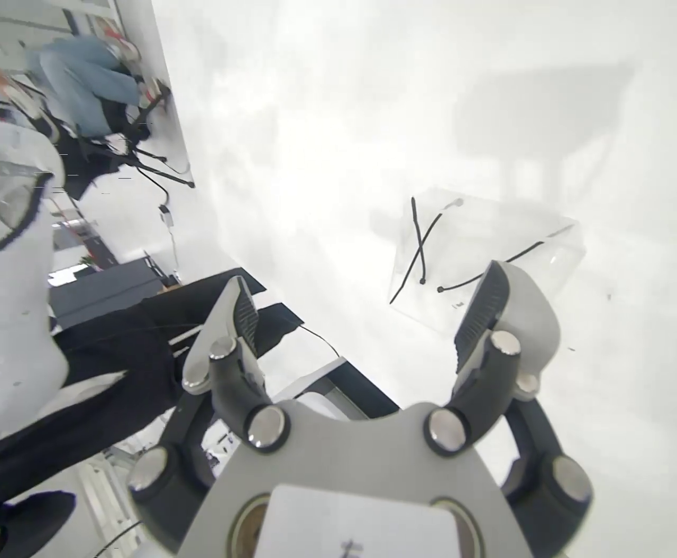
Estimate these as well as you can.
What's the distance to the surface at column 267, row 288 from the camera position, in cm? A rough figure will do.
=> Approximately 42 centimetres
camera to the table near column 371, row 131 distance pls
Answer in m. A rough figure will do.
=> Approximately 0.18 metres
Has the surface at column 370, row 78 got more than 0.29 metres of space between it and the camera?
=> No
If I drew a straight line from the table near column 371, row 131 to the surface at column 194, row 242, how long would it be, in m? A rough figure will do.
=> Approximately 3.27 metres
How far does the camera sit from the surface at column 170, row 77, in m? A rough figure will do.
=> Approximately 0.33 metres
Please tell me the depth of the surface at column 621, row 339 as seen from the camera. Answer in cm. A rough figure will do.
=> Approximately 14 centimetres
